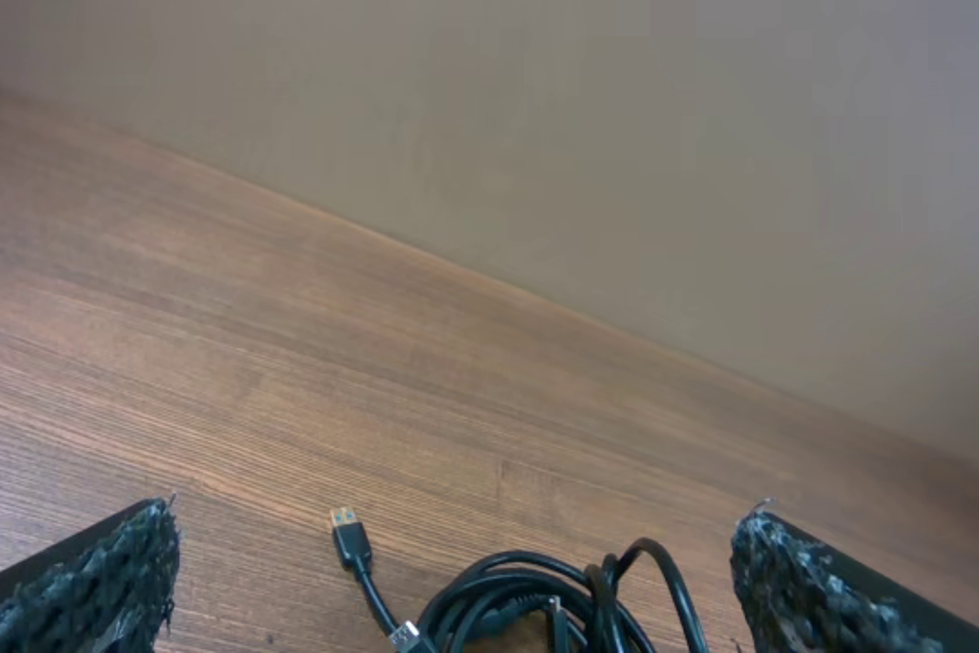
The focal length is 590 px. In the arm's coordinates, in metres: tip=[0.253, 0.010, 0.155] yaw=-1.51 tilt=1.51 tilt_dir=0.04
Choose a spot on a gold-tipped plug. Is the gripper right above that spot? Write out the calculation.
Gold-tipped plug: at (348, 530)
Spot straight below the gripper: below the picture
Gap right in the picture ~ 0.003 m
Gap up in the picture ~ 0.133 m
Picture right, in the arm's axes = (cos(yaw), sin(yaw)) = (cos(-1.51), sin(-1.51)) = (0.061, -0.998)
Picture up, in the arm's axes = (-sin(yaw), cos(yaw)) = (0.998, 0.061)
Move = gap right * picture right + gap up * picture up = 0.003 * (0.061, -0.998) + 0.133 * (0.998, 0.061) = (0.133, 0.005) m
New position = tip + move = (0.253, 0.010) + (0.133, 0.005) = (0.386, 0.015) m
Length of the move = sqrt(0.133**2 + 0.005**2) = 0.133 m
Lined up (within 0.02 m)? 0.133 >= 0.02, so no
